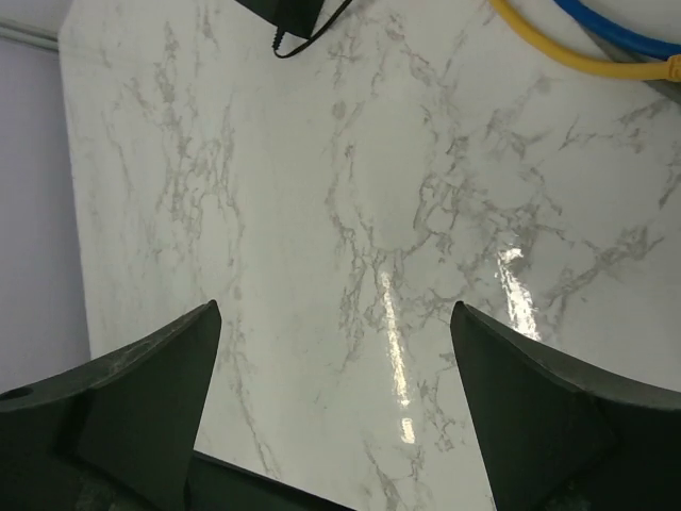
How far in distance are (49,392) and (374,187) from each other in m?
0.220

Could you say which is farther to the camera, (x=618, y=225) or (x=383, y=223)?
(x=383, y=223)

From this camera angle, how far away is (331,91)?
11.42 inches

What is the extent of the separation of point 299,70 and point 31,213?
687mm

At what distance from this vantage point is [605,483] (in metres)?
0.066

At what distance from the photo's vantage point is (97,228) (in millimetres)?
674

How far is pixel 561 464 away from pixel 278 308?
0.285 metres

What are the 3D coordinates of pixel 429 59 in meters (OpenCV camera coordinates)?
(0.052, -0.112, 0.236)

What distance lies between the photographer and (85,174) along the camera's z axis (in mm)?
704

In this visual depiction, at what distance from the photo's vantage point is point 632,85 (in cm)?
17.0

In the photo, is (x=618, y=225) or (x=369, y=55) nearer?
(x=618, y=225)

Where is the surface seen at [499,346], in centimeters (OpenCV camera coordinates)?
(4.1, 2.3, 10.7)

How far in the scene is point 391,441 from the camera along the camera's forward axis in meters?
0.272

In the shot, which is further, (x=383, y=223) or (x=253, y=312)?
(x=253, y=312)

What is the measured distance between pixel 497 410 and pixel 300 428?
259 millimetres

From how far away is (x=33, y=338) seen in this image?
2.380 feet

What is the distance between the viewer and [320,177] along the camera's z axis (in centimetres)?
30.3

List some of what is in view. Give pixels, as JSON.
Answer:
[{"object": "yellow cable", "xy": [575, 60]}]
